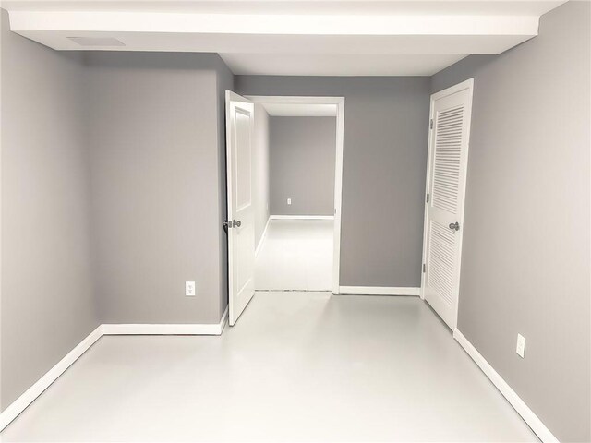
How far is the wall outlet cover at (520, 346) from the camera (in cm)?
232.2
